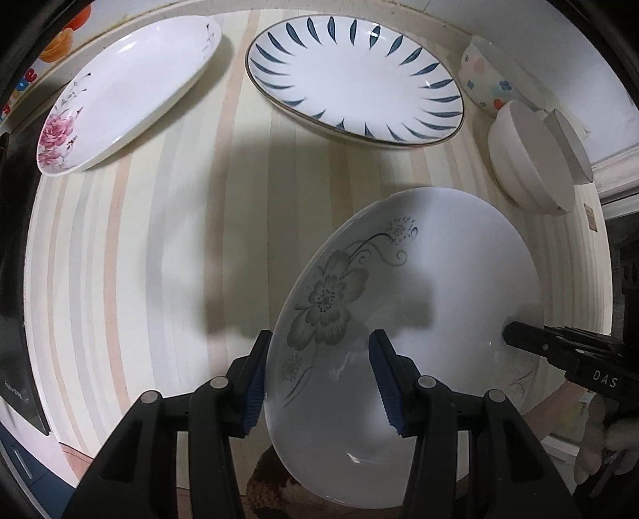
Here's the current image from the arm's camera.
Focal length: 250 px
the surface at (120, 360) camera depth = 5.2 inches
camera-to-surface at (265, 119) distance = 6.4 inches
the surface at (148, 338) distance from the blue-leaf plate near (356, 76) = 11.4 inches
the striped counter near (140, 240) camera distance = 5.6 inches
